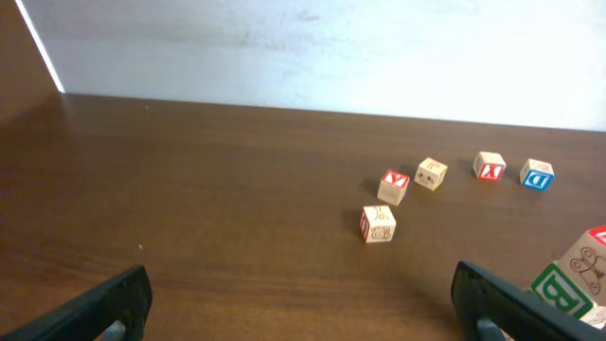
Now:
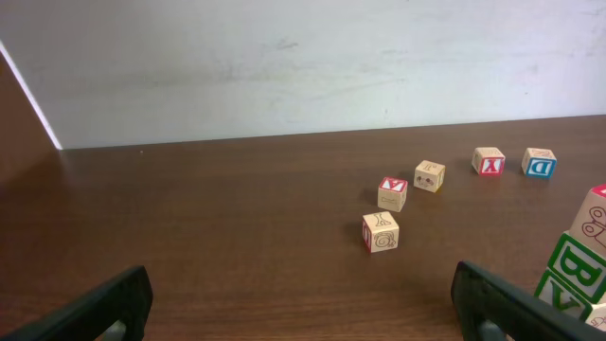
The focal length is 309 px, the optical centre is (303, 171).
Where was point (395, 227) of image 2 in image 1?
[392, 223]
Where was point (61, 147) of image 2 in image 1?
[63, 90]
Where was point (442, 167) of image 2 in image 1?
[445, 167]
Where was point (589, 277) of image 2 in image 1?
[566, 305]
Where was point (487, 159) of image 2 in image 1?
[488, 165]
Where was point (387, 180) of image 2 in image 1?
[390, 174]
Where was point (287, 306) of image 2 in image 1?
[283, 284]
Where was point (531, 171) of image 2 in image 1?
[528, 182]
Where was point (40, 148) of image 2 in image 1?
[42, 88]
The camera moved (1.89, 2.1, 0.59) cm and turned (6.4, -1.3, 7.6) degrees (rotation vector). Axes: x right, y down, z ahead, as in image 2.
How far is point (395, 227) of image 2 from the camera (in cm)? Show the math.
Match in image 1: (392, 223)
Lens distortion: small
Corrected for the turn = (392, 223) rotated by (-6.4, 1.3, -7.6) degrees = (410, 246)
Parallax in y = 246 − 227 = 19 px
Pixels from centre = 246 − 171 = 75 px
Depth = (focal length × move down − pixels from centre × move ahead) / parallax = (309 × 2.1 − 75 × 0.59) / 19 = (648.9 − 44.25) / 19 = 604.65 / 19 = 31.8 cm
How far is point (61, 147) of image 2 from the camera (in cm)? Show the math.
Match in image 1: (63, 90)
Lens distortion: small
Corrected for the turn = (63, 90) rotated by (-6.4, 1.3, -7.6) degrees = (72, 158)
Parallax in x = 72 − 61 = 11 px
Pixels from centre = 72 − 303 = -231 px
Depth = (focal length × move right − pixels from centre × move ahead) / parallax = (309 × 1.89 − (-231) × 0.59) / 11 = (584.01 − (-136.29)) / 11 = 720.3 / 11 = 65.5 cm
